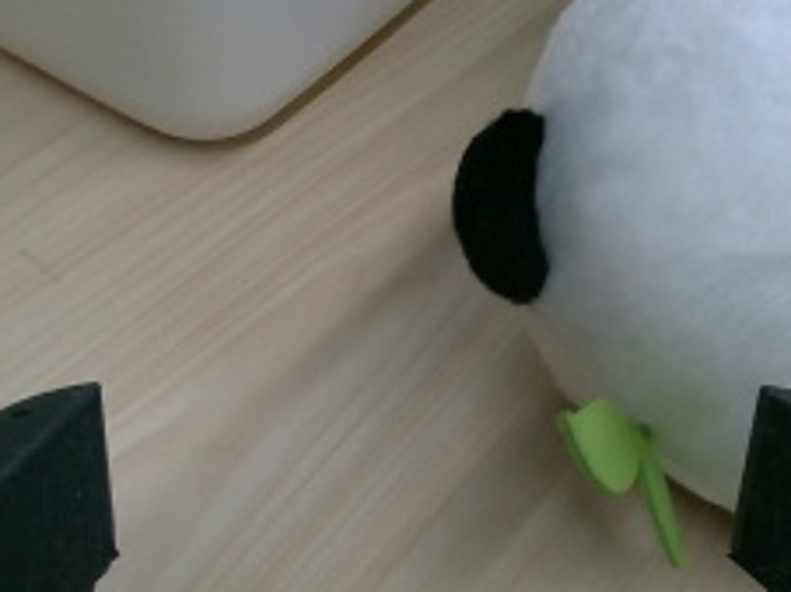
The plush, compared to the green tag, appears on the right side in the image.
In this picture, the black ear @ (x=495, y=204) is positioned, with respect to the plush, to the left.
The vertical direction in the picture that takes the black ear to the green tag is down.
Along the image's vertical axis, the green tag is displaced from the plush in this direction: down.
